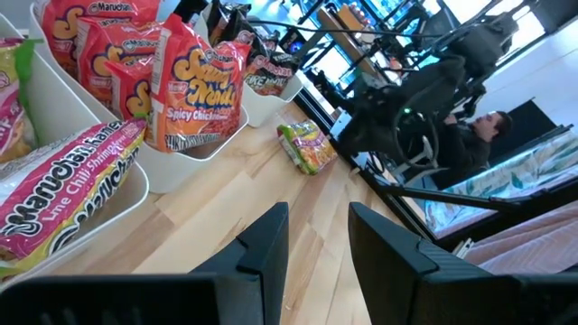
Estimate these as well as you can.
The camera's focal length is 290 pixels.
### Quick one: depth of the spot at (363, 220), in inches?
It's roughly 3.5 inches from the lens.

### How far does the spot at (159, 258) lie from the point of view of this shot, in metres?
It's about 0.281 metres away.

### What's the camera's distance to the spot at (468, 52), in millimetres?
Maybe 434 millimetres.

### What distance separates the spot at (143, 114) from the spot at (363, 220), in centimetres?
It's about 24.2 centimetres.

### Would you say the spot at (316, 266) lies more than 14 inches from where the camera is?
yes

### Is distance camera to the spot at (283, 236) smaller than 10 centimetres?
yes

